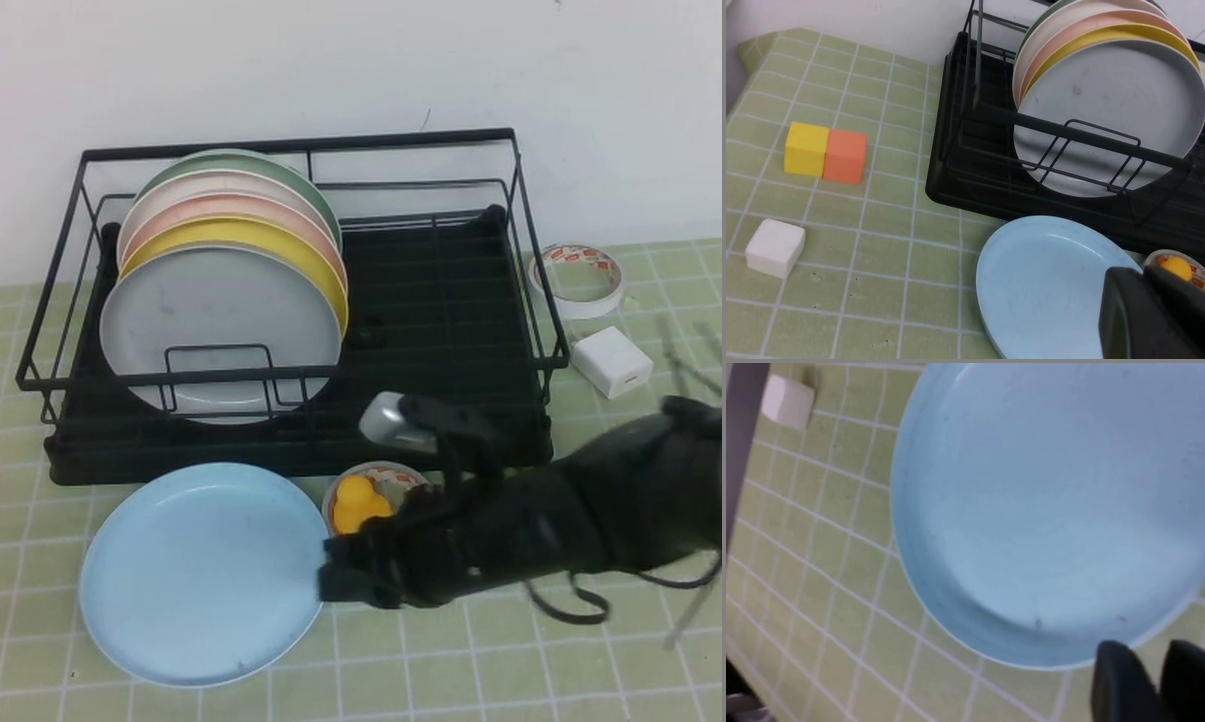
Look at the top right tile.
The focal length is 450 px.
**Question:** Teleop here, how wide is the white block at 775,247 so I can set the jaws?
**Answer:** 39 mm

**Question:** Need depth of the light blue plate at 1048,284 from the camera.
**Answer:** 454 mm

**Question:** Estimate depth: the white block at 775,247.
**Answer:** 371 mm

